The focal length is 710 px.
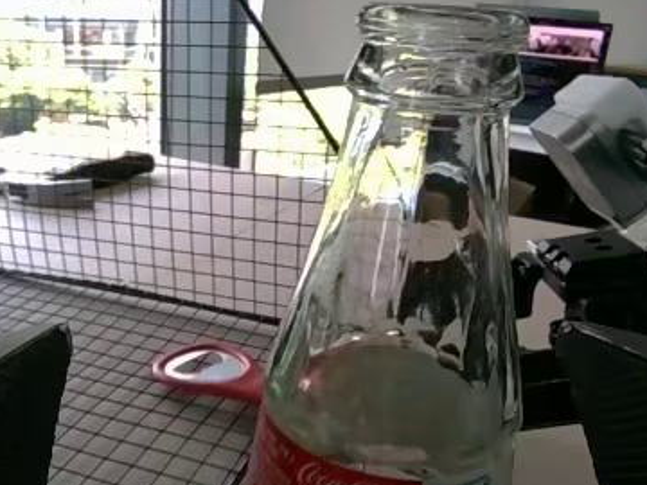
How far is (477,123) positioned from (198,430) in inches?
8.24

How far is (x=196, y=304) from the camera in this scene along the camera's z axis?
0.410 meters

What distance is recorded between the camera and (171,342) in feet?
1.207

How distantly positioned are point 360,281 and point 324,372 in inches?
0.73

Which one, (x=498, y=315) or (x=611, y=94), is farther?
(x=611, y=94)

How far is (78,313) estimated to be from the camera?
0.394 metres

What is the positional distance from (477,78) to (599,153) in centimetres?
11.0

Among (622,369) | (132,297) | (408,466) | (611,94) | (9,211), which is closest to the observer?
(622,369)

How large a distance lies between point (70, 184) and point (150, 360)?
0.301 meters

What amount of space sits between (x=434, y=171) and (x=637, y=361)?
2.14 inches

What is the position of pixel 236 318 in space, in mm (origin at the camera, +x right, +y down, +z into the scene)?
(-50, 44, 402)

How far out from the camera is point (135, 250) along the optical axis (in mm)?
488

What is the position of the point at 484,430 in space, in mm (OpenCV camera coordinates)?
(29, 35, 130)

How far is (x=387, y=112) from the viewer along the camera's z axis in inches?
5.09

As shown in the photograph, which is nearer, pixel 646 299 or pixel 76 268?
pixel 646 299

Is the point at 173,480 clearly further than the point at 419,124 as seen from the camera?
Yes

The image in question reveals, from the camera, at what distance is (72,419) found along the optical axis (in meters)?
0.294

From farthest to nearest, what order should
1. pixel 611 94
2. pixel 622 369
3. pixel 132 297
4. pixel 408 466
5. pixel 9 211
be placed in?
1. pixel 9 211
2. pixel 132 297
3. pixel 611 94
4. pixel 408 466
5. pixel 622 369

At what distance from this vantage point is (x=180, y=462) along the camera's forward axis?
27.1 cm

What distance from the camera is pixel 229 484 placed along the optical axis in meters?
0.263

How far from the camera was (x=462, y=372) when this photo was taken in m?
0.130

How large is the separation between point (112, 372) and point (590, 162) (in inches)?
9.11

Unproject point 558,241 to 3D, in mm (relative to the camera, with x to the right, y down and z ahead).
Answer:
(76, 0, 242)
